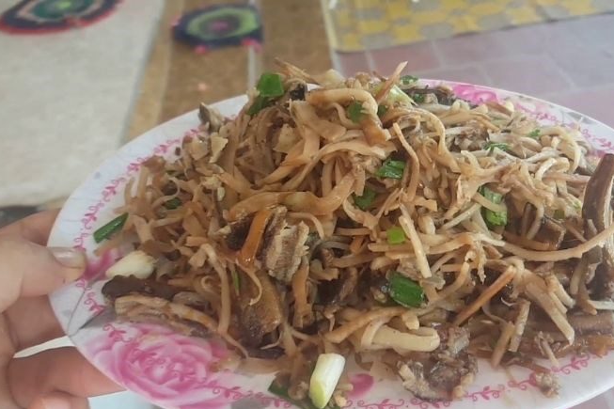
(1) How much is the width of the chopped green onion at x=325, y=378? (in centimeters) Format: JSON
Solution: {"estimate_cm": 1.0}
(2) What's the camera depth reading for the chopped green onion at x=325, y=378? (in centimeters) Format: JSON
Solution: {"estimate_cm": 42.0}
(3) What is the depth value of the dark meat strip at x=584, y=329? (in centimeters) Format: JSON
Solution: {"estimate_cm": 44.3}
